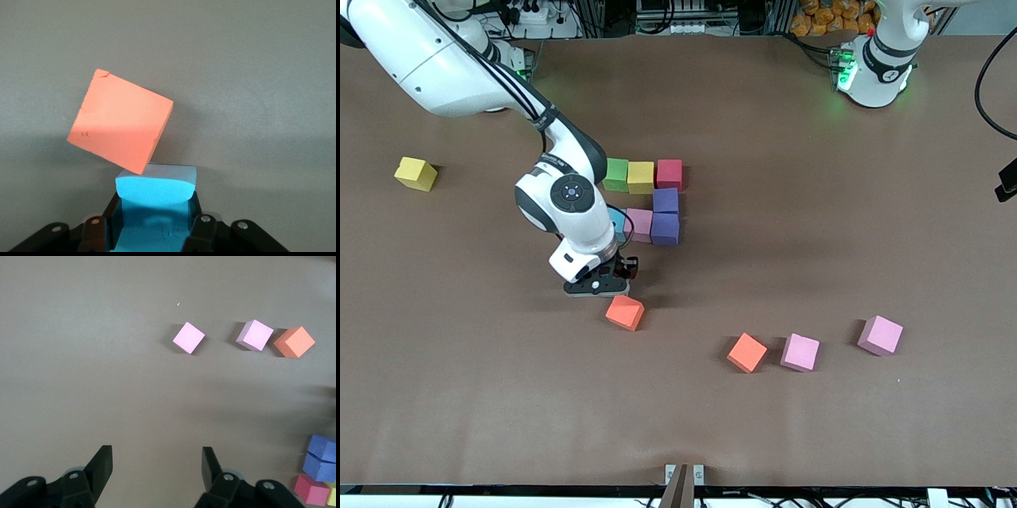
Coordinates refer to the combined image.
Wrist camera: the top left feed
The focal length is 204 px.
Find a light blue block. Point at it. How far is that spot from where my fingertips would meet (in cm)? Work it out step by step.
Where the fingertips would meet: at (156, 200), depth: about 16.4 cm
Light blue block: at (156, 197), depth: about 14.1 cm
Forward = object depth - fingertip depth = 14.1 - 16.4 = -2.3 cm
Right of the fingertips: about 0.2 cm
Down from the fingertips: about -1.0 cm
Straight-line distance = sqrt(forward^2 + right^2 + down^2) = sqrt((-2.3)^2 + 0.2^2 + (-1.0)^2) = 2.5 cm
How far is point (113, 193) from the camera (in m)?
0.208
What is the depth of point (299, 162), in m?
0.205
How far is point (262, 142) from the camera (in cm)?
20.6
